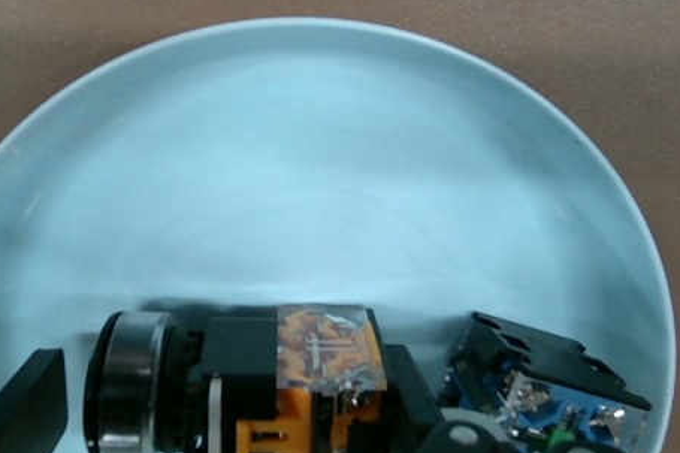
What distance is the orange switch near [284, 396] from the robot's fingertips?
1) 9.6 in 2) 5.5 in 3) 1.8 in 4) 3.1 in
3) 1.8 in
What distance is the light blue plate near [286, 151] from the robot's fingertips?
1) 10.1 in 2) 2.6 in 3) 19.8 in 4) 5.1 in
2) 2.6 in
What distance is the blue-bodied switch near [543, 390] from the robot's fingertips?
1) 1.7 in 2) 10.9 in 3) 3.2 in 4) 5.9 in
3) 3.2 in
